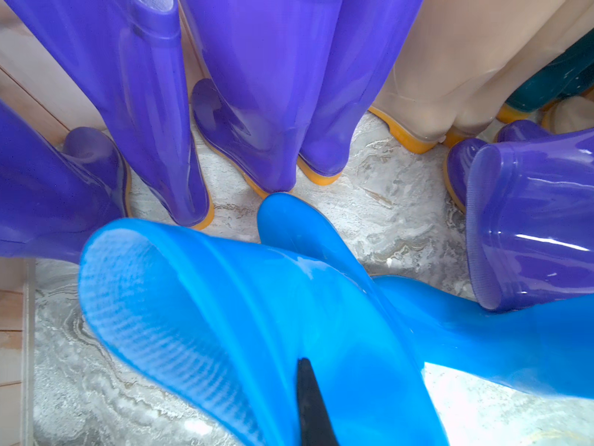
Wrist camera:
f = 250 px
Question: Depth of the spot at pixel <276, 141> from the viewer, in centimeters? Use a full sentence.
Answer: The spot at pixel <276, 141> appears at a camera distance of 26.9 cm.

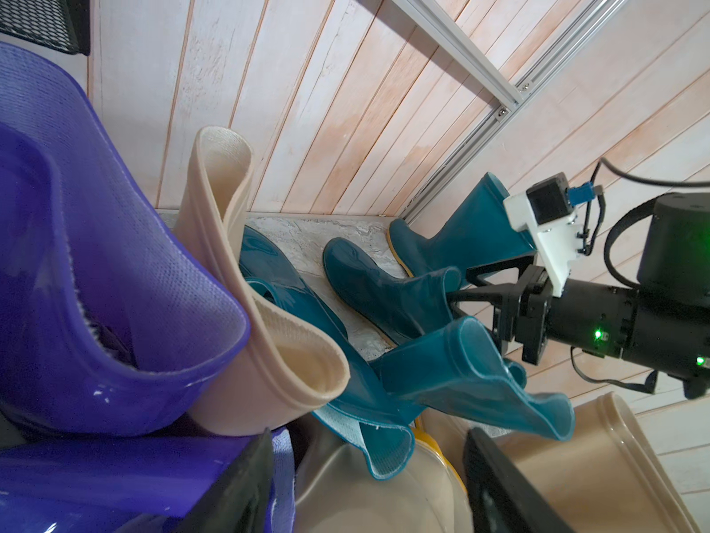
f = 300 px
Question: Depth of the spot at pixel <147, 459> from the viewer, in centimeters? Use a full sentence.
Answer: The spot at pixel <147, 459> appears at a camera distance of 16.0 cm.

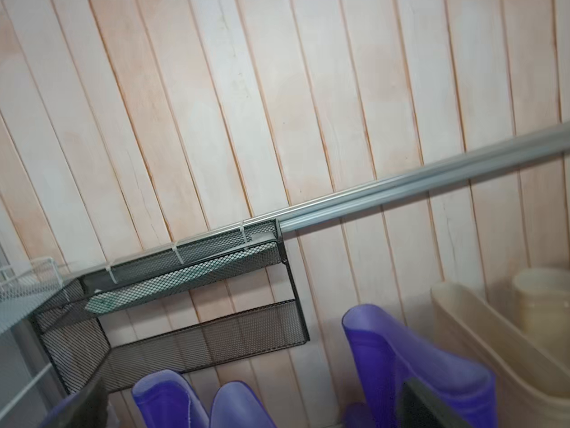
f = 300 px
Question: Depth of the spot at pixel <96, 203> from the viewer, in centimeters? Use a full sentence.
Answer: The spot at pixel <96, 203> appears at a camera distance of 46.1 cm.

